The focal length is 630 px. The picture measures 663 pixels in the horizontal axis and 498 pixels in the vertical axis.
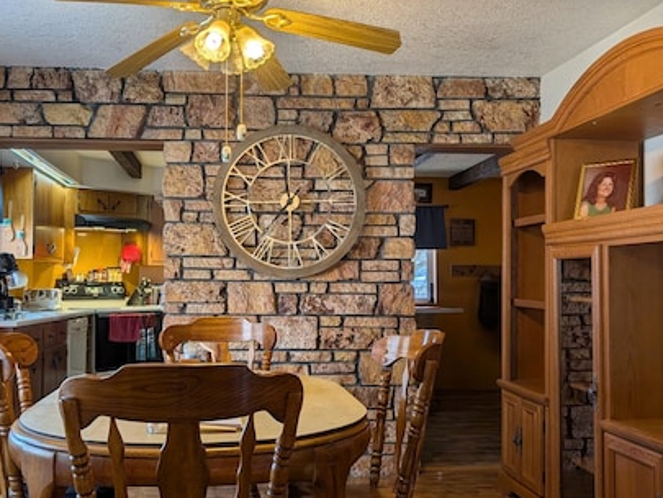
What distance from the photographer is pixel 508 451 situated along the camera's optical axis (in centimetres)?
353

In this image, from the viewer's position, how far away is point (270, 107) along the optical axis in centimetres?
382

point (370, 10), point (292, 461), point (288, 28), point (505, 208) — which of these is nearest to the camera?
point (292, 461)

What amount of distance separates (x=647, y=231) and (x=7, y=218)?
4.84m

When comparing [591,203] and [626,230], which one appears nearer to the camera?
[626,230]

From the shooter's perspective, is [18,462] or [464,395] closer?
[18,462]

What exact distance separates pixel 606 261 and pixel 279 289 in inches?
72.7

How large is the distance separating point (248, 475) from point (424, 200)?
5859 millimetres

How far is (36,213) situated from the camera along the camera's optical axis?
18.9 feet

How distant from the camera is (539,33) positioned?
3.29 m

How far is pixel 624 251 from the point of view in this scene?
2.62 meters

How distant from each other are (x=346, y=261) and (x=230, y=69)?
129 cm

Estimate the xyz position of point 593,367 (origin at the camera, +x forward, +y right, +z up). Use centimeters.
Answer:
(273, 109, -50)

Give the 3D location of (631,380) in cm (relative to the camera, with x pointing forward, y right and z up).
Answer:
(260, 118, -52)

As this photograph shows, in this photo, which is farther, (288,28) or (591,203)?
(591,203)

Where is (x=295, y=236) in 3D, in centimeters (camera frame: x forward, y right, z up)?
(381, -22, 7)

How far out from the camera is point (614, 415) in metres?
2.58

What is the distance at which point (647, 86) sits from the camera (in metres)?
2.52

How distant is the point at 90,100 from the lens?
12.1 feet

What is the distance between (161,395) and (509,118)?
3.29 m

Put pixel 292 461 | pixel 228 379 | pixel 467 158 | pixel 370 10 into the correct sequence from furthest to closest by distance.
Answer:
pixel 467 158
pixel 370 10
pixel 292 461
pixel 228 379

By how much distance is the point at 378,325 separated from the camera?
386 centimetres

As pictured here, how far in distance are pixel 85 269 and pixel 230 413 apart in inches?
254
